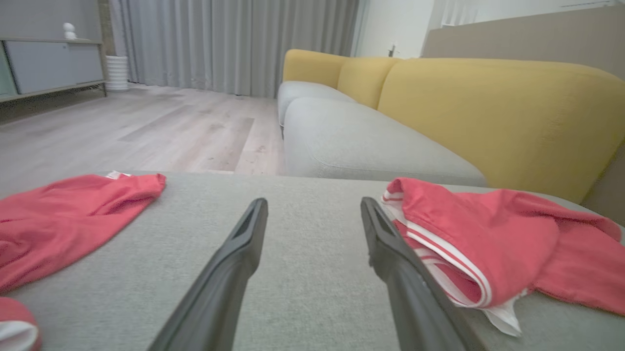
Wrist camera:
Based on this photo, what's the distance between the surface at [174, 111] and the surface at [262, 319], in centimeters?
242.9

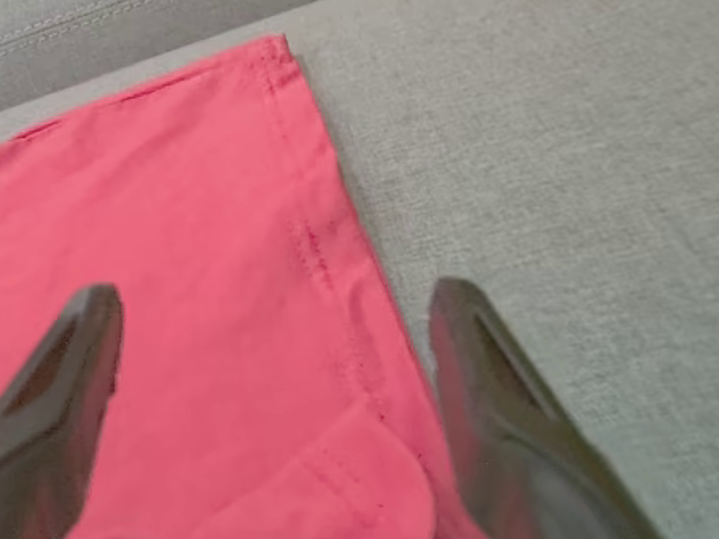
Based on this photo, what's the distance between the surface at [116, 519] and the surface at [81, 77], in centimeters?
33.6

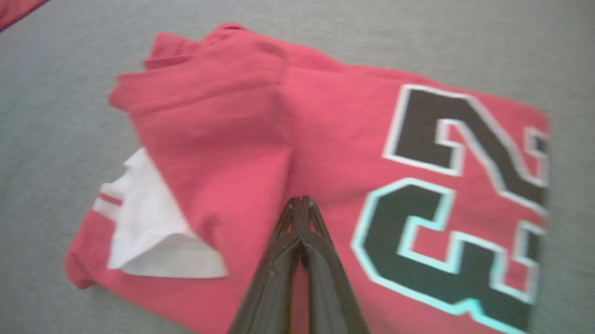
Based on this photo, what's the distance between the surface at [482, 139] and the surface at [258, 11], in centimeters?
20.0

